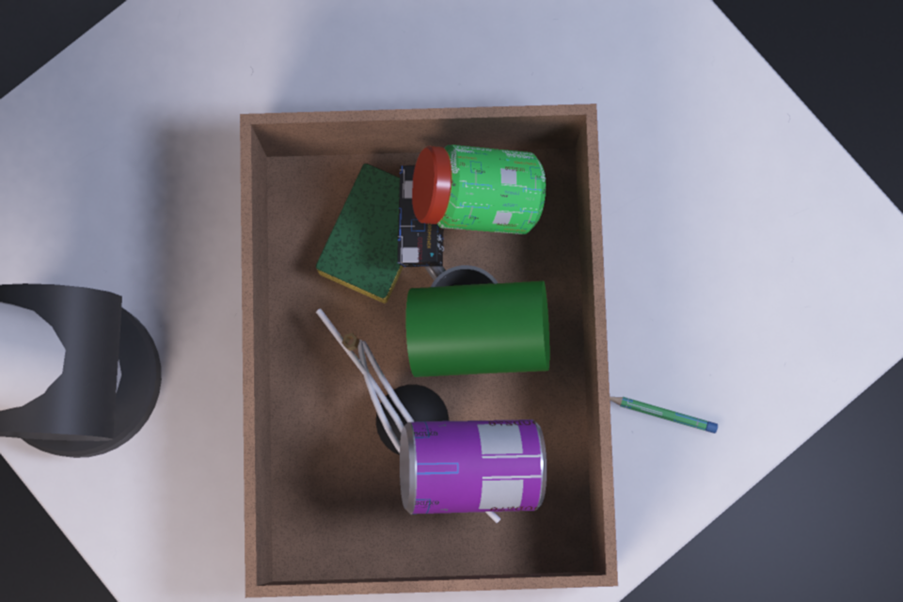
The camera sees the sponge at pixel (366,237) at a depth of 139 centimeters.
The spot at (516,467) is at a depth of 125 centimeters.
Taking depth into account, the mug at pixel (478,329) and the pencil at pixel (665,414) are 23 centimeters apart.
